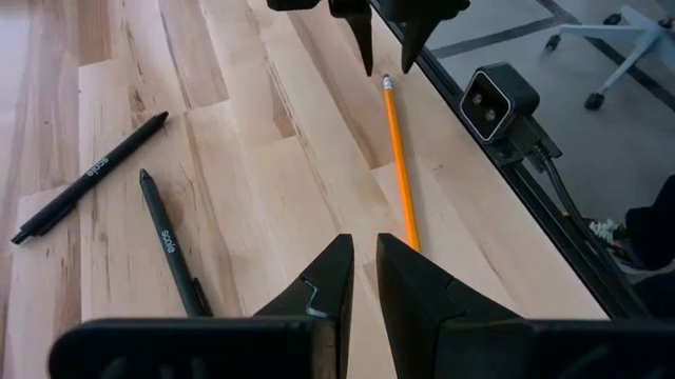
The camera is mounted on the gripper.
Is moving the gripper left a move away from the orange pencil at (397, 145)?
Yes

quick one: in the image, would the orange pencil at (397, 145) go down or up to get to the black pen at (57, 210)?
Down

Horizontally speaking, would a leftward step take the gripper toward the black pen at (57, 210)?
Yes

